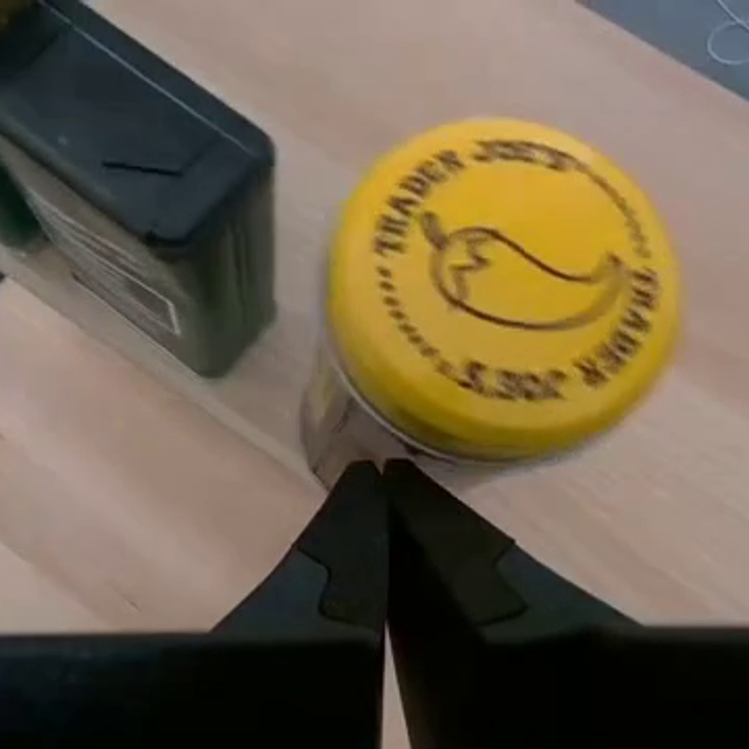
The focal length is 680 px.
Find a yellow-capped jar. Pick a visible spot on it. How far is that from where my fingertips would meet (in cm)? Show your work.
Where the fingertips would meet: at (384, 492), depth ≈ 10.9 cm
Yellow-capped jar: at (502, 294), depth ≈ 8.3 cm
Ahead = object depth - fingertip depth = 8.3 - 10.9 = -2.6 cm
Right of the fingertips ≈ 1.2 cm
Down from the fingertips ≈ -2.9 cm
Distance = √(ahead² + right² + down²) = √((-2.6)² + 1.2² + (-2.9)²) = 4.1 cm
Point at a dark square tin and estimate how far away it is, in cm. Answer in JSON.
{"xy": [121, 184], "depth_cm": 12.0}
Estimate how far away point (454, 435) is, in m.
0.080
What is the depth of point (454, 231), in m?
0.085
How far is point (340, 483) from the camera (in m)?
0.094
